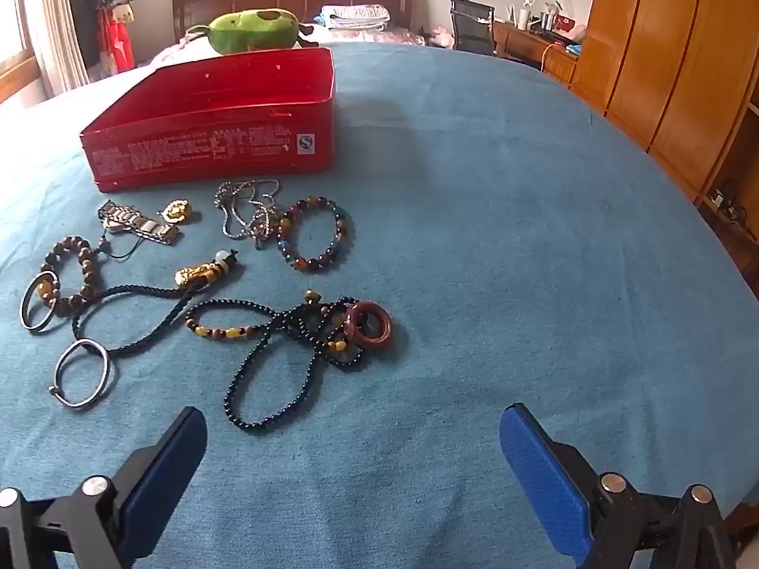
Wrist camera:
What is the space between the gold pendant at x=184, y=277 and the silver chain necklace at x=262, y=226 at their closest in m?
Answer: Approx. 0.02 m.
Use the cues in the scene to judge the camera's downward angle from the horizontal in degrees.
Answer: Approx. 49°.
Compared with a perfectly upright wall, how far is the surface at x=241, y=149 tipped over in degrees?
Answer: Approx. 2°.
